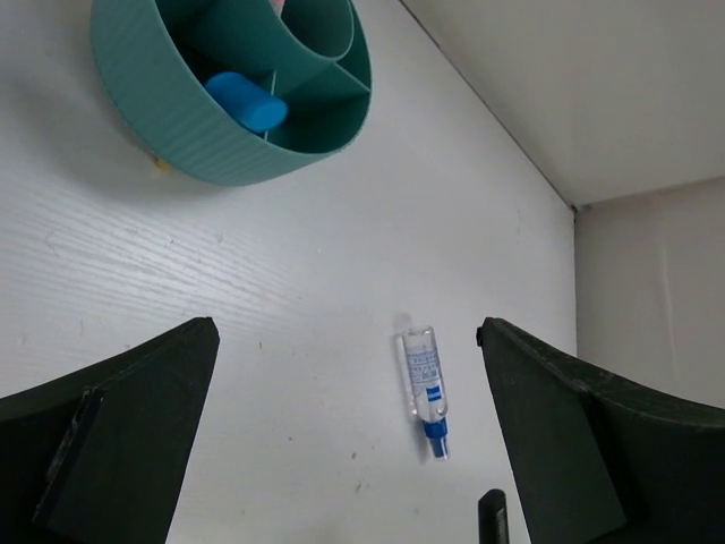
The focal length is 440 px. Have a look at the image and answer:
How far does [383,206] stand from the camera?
1.447 feet

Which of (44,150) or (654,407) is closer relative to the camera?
(654,407)

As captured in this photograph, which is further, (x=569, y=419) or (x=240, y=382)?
(x=240, y=382)

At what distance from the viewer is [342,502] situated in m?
0.356

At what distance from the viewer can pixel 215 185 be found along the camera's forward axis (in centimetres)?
30.4

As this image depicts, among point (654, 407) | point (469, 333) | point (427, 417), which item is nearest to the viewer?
point (654, 407)

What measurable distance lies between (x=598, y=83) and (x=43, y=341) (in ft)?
2.295

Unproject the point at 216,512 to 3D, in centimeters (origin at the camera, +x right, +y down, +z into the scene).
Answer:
(-9.4, 14.8, 27.8)

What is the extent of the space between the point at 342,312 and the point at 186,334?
0.846 ft

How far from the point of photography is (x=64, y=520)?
0.075 m

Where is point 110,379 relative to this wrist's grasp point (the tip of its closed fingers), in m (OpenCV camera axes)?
(-0.047, 0.005, -0.058)

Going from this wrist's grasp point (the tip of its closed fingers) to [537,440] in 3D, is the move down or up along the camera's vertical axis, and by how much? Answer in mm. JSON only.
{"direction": "down", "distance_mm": 22}

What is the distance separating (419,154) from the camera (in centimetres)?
50.1

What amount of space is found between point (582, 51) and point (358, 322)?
1.563 feet

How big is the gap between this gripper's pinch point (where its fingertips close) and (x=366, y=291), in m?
0.257

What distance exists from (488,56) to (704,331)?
598mm

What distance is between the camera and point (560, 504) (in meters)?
0.092

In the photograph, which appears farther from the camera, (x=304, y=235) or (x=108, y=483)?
(x=304, y=235)

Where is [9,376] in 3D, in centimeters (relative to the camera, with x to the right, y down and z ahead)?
(-17.0, 4.7, 20.9)

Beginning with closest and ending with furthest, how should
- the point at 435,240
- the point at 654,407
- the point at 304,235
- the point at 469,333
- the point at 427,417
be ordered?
the point at 654,407, the point at 304,235, the point at 427,417, the point at 435,240, the point at 469,333

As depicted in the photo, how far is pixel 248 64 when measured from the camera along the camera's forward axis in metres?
0.229

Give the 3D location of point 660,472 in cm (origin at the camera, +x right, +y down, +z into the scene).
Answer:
(4.1, 2.7, 6.0)

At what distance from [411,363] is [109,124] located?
307 mm

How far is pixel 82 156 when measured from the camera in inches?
9.60

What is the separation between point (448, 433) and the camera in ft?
1.567

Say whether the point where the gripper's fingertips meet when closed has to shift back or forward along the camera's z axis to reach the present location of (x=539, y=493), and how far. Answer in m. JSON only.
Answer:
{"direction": "back", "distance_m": 0.048}

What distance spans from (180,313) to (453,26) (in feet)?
1.654
